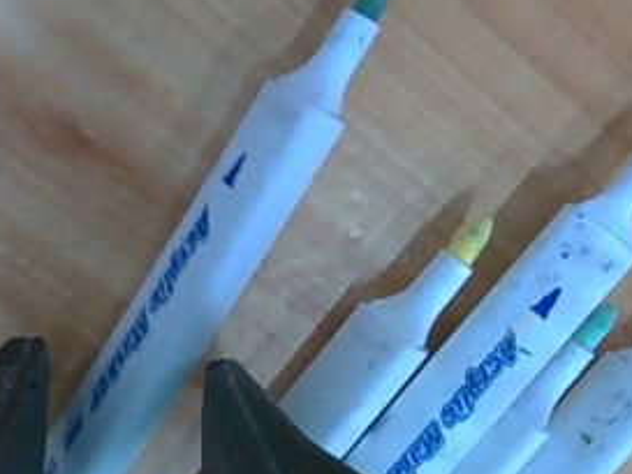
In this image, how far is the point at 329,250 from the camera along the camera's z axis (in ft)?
0.504

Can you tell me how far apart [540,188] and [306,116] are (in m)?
0.041

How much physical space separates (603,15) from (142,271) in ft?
0.250

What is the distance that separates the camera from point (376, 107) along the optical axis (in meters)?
0.150

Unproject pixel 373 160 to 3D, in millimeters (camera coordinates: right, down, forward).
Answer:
(8, -11, 152)

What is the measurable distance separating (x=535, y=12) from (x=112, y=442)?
0.288ft

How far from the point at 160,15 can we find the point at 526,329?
0.069 meters

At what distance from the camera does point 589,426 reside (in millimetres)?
163

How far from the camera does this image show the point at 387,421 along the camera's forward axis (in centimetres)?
15.5

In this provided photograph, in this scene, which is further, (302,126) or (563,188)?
(563,188)

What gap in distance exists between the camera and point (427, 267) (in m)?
0.154

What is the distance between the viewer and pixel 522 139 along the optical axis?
15.6 centimetres

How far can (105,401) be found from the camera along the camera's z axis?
5.76 inches

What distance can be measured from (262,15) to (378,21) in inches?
0.63

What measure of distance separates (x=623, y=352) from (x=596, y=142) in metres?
0.034

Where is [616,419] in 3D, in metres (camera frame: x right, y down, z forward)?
(0.045, 0.028, 0.162)

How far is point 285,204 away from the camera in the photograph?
14.2cm

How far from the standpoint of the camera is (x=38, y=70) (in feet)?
0.446

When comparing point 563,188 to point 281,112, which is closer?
point 281,112

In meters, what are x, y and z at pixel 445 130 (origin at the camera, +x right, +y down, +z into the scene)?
(0.018, -0.016, 0.153)
